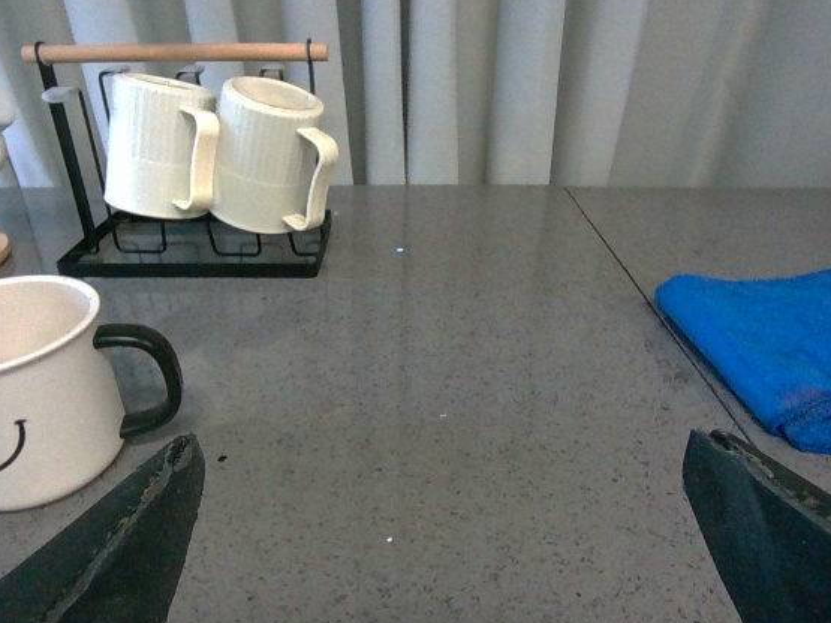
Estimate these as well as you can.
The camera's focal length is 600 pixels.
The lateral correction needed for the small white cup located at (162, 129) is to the left.
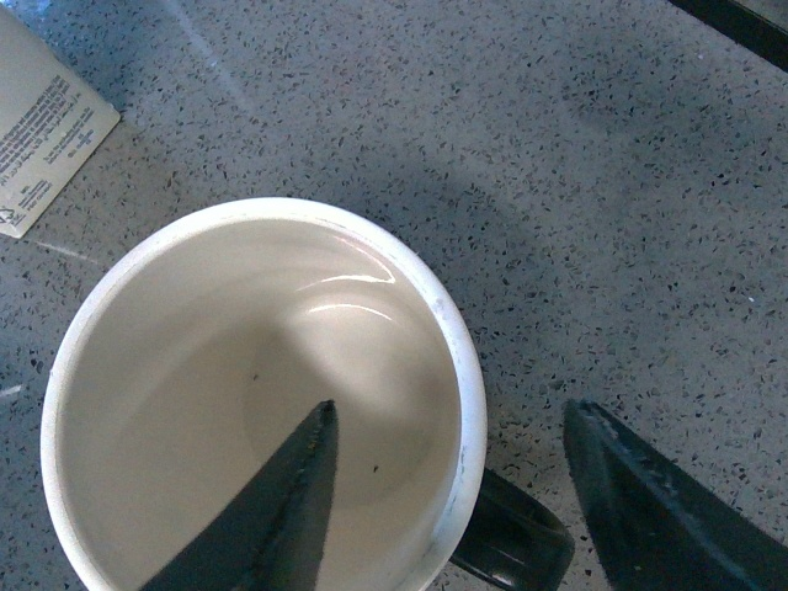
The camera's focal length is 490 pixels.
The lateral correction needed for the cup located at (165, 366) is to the left.
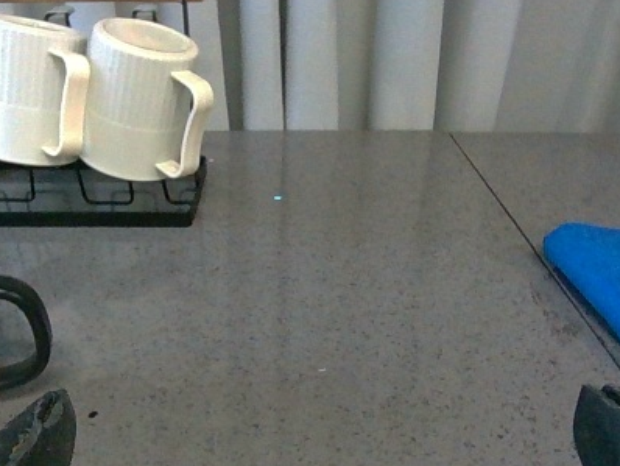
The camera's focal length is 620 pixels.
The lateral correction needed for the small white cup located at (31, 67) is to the left.
